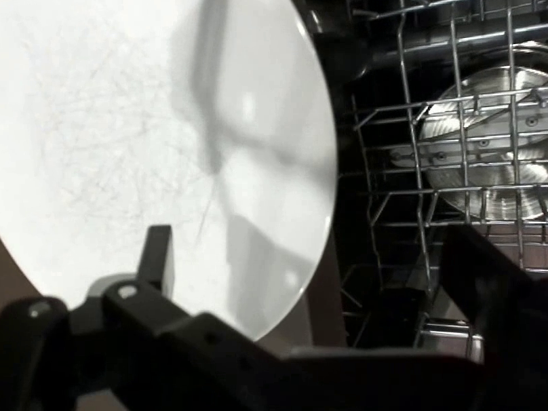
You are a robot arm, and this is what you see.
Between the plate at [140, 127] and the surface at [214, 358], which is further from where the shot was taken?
the plate at [140, 127]
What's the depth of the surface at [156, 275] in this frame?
12.3 centimetres
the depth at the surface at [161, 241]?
14.0 centimetres
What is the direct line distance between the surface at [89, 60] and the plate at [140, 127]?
3.6 centimetres
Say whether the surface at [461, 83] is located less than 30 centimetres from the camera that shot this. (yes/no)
no
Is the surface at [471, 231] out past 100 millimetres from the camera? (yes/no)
yes
